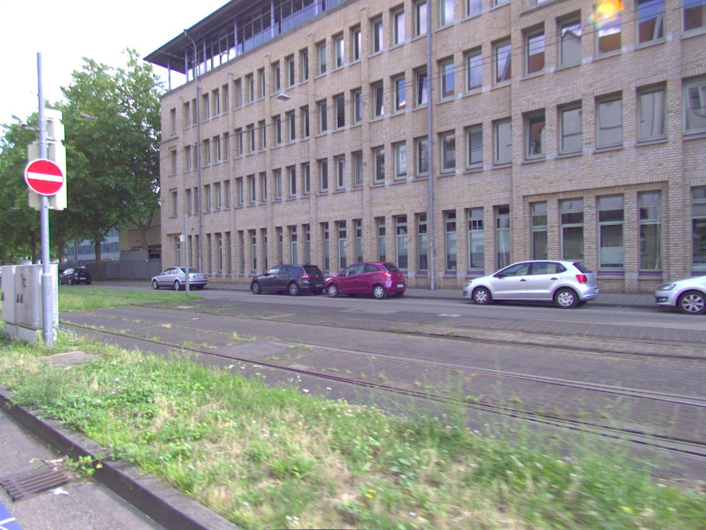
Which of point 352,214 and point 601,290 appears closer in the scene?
point 601,290

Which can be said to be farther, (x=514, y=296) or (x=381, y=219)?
(x=381, y=219)

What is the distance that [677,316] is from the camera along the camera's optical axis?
1122 centimetres

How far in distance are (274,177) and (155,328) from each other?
61.3 ft

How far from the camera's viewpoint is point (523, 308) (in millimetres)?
13683

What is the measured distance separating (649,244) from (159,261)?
33.0 meters

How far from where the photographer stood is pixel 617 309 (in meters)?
13.5

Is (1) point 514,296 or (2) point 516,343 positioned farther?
(1) point 514,296

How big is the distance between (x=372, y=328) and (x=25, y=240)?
71.6 m

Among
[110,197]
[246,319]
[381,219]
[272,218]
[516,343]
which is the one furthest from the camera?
[110,197]

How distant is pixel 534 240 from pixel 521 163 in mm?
3059

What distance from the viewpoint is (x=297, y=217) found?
85.4 ft

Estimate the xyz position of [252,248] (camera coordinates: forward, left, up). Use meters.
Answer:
(29.16, 6.79, 1.08)

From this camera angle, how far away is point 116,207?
121ft

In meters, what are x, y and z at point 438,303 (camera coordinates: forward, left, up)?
(15.92, -3.02, -1.33)

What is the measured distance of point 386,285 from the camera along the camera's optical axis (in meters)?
17.2

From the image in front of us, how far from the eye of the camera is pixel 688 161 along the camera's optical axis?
15.3 meters

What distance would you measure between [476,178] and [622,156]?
525cm

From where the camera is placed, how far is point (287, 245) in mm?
26701

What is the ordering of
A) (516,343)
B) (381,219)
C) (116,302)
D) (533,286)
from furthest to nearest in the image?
1. (381,219)
2. (116,302)
3. (533,286)
4. (516,343)

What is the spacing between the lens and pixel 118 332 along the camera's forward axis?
30.6 ft

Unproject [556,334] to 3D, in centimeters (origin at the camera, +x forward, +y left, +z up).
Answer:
(890, -393, -130)

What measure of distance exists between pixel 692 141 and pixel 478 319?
10.6 m
